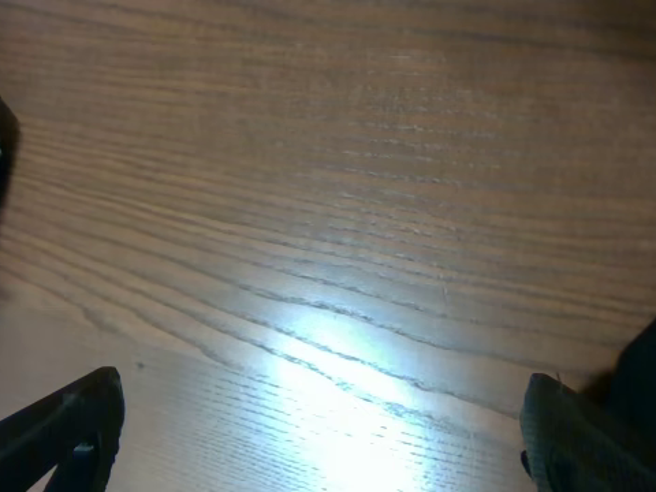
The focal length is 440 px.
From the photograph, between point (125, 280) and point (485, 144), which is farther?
point (125, 280)

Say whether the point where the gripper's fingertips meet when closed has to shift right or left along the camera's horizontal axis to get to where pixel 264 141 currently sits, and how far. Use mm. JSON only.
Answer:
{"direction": "left", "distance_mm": 33}

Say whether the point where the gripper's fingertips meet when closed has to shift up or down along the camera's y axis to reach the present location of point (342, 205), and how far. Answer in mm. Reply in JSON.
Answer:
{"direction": "up", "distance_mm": 56}

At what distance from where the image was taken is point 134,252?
27.9 cm

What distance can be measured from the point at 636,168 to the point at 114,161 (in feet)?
0.912

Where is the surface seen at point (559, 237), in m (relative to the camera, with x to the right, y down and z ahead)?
(0.108, -0.004, 0.207)

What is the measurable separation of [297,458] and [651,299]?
209mm

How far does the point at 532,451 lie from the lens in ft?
0.300

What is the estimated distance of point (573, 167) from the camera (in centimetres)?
20.0

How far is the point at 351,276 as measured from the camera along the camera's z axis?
240 mm

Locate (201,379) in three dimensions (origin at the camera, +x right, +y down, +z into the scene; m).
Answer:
(-0.081, 0.085, 0.282)

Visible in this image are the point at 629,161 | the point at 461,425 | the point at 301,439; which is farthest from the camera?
the point at 301,439

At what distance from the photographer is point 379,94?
219mm

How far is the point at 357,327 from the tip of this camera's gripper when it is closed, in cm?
15.1

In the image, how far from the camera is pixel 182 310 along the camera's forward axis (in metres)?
0.276

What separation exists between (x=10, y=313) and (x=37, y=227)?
7.5 centimetres

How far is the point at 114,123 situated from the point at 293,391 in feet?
0.638

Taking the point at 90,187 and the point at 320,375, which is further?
the point at 90,187

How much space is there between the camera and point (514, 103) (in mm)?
202

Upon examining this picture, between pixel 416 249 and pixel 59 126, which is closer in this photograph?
pixel 416 249

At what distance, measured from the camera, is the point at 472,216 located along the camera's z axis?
216 millimetres

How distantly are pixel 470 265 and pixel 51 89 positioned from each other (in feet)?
0.898

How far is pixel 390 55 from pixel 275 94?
62 millimetres

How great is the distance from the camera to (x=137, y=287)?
283 millimetres

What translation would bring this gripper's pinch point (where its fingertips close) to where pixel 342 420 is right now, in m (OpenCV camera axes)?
(0.010, 0.067, 0.163)

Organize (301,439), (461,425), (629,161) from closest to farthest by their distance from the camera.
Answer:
(629,161), (461,425), (301,439)

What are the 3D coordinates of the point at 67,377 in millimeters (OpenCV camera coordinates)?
(-188, 95, 316)
